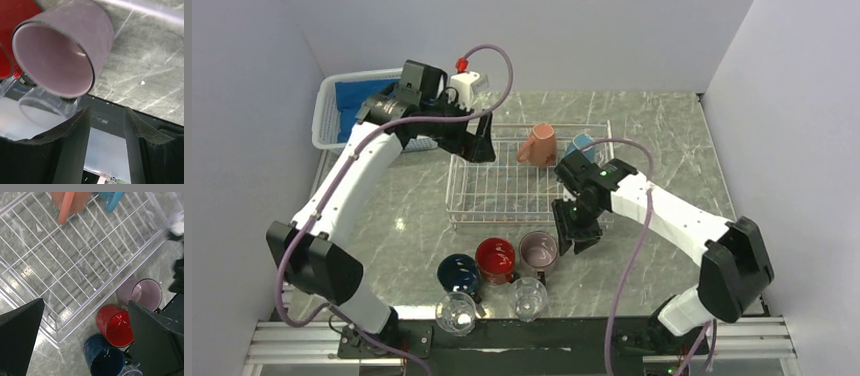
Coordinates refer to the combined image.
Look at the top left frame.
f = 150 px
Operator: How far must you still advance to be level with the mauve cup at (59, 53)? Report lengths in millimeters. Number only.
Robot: 84
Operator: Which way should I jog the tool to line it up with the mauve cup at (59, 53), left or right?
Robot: left
